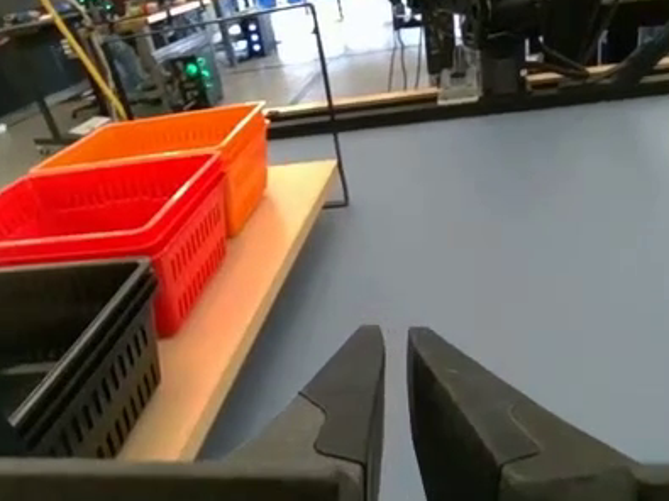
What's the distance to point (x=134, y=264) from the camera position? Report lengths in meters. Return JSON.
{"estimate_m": 0.266}
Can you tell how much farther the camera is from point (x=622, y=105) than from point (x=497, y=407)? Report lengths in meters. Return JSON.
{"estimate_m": 0.564}
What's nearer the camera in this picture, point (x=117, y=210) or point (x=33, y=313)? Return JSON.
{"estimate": "point (x=33, y=313)"}
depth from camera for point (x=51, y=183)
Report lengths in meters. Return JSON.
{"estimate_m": 0.422}
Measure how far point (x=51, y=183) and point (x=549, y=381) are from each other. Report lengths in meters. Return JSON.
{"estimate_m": 0.376}
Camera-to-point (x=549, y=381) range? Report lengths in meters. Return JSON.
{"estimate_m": 0.273}
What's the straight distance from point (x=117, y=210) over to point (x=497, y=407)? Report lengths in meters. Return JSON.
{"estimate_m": 0.409}
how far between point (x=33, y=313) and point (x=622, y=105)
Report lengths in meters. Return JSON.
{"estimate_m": 0.635}
